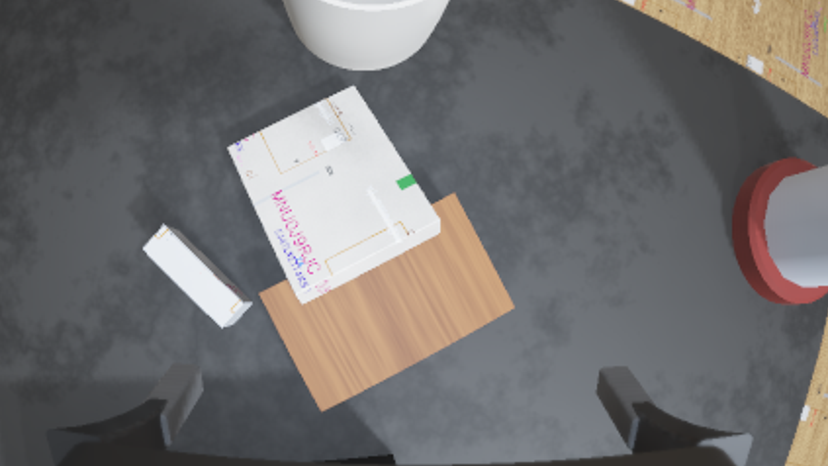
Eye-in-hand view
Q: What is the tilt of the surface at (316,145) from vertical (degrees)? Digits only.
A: 70
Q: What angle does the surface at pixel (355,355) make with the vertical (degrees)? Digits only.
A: 90
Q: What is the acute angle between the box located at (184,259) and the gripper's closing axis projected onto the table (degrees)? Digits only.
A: 42
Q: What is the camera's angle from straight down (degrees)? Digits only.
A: 9
